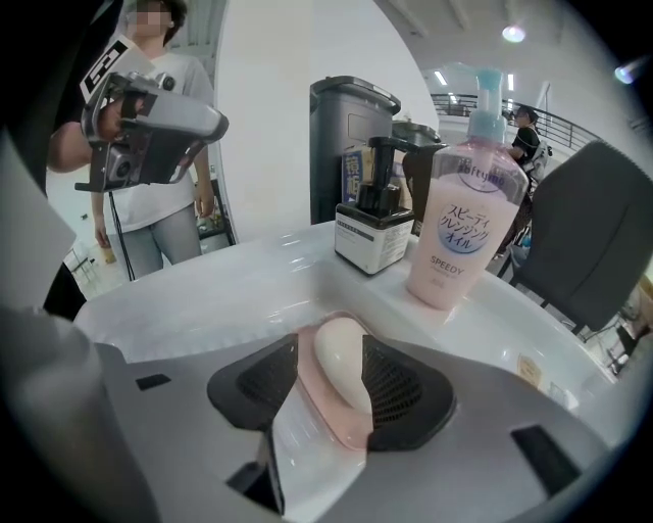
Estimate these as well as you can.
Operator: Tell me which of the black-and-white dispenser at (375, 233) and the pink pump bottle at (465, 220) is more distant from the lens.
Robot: the black-and-white dispenser
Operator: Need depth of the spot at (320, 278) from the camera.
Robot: 16.5 cm
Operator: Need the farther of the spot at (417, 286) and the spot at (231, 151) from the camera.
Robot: the spot at (231, 151)
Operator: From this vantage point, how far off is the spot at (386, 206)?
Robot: 14.3 cm
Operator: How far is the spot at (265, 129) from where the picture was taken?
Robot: 29.2 cm
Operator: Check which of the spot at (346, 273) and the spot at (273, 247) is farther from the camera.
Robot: the spot at (273, 247)
